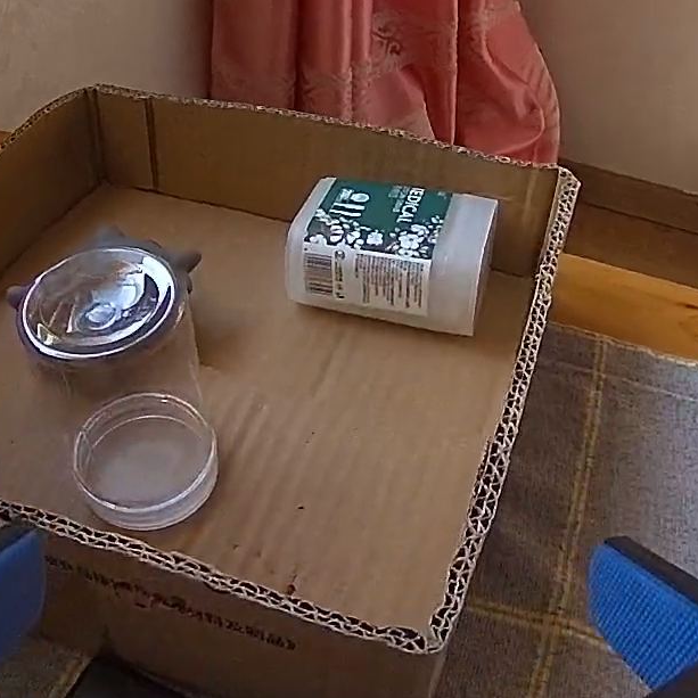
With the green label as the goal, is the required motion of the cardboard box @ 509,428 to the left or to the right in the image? Left.
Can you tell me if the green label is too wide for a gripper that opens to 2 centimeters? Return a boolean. True
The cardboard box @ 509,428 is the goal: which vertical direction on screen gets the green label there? Down.
